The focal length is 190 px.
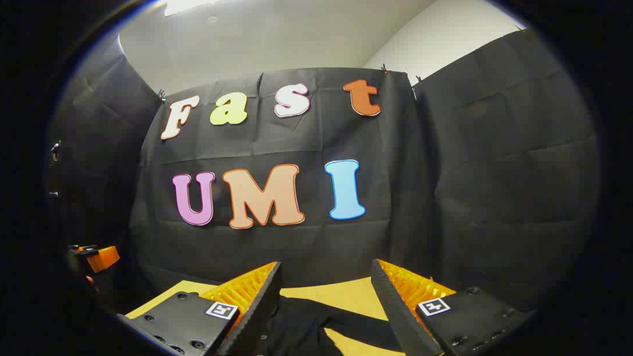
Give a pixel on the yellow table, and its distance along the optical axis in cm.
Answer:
(355, 298), 55.0 cm

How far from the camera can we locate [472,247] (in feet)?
2.11

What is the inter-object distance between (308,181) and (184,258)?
81.3cm

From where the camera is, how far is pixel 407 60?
1165mm

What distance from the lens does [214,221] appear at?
0.80 metres

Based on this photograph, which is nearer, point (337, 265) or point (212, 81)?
point (337, 265)

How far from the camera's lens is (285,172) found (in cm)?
90.2

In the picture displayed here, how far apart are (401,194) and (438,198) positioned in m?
0.27

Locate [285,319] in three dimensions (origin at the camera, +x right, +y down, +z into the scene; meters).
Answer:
(-0.099, 0.473, 0.407)

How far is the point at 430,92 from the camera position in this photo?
100.3cm

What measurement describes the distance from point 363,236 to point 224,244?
0.67 meters

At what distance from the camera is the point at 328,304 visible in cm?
52.4

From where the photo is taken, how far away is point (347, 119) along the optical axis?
989mm

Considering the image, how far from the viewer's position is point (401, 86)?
3.516ft

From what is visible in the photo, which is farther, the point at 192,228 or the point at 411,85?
the point at 411,85

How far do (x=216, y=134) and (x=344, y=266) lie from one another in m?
1.01

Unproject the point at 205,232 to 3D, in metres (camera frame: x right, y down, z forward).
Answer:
(-0.550, 0.288, 0.779)

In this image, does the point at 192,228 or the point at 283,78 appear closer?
the point at 192,228
